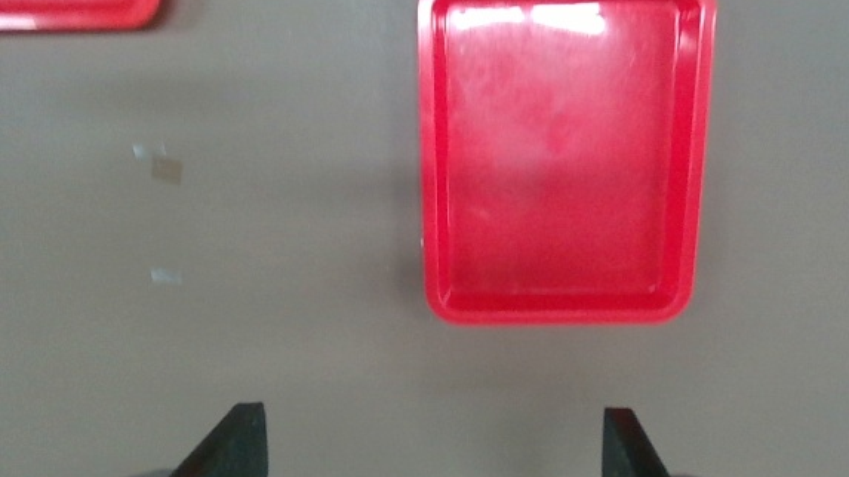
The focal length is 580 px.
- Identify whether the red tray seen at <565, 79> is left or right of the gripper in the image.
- To bring the tool in line with the red tray seen at <565, 79>, nudge it right.
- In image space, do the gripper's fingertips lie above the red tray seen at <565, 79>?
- No.
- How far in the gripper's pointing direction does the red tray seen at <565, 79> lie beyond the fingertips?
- Only counting the approach direction, the red tray seen at <565, 79> is forward of the fingertip plane by 15.7 in.
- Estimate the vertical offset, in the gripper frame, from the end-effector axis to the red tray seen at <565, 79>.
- In the gripper frame, the red tray seen at <565, 79>'s up/down displacement from the approach line is 5.5 in up.
